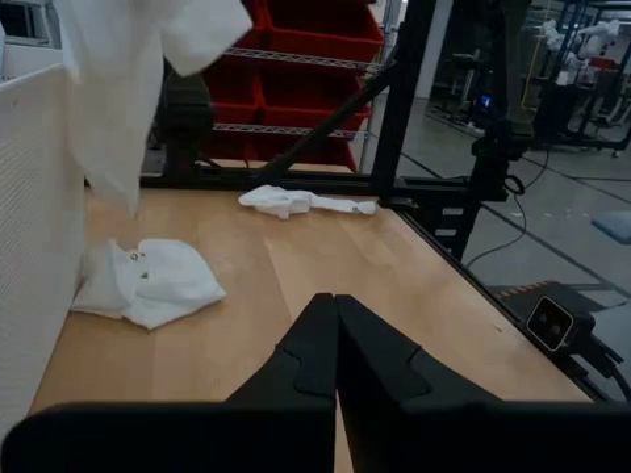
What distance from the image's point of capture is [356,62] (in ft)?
6.717

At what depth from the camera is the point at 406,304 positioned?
48.8cm

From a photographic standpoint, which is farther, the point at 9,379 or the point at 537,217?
the point at 537,217

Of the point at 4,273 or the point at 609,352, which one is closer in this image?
the point at 4,273

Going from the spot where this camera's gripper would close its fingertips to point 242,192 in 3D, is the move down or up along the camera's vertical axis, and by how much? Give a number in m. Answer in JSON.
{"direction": "up", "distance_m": 0.095}

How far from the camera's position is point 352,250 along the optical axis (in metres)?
0.590

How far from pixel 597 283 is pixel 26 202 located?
2828 millimetres

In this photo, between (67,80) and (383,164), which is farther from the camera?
(383,164)

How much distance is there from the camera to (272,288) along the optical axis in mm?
473

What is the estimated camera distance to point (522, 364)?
1.377ft

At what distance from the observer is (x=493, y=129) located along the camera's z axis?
0.813 metres

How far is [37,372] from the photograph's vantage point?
28.8 cm

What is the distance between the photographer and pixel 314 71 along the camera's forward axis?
6.814 feet

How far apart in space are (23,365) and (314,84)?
6.739ft

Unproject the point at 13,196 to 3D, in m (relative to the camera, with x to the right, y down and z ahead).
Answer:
(-0.161, -0.021, 0.218)

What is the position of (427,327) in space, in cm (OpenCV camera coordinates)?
(11.8, 9.6, 45.1)

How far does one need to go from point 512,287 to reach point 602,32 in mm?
3681

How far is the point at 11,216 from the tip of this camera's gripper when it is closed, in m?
0.201

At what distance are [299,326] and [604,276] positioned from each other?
9.741ft

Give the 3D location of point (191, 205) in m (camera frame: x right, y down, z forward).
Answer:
(-0.190, -0.047, 0.643)

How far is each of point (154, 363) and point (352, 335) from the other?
0.310m

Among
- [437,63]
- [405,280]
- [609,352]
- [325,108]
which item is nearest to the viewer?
[609,352]

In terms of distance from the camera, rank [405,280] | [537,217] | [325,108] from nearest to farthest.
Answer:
1. [405,280]
2. [325,108]
3. [537,217]

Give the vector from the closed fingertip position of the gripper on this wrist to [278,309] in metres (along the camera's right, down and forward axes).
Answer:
(-0.045, 0.055, 0.329)

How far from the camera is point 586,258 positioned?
8.947 feet

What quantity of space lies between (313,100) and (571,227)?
223.9 centimetres

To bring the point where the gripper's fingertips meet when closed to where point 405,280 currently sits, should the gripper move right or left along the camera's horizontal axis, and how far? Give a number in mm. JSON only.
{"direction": "right", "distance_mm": 106}
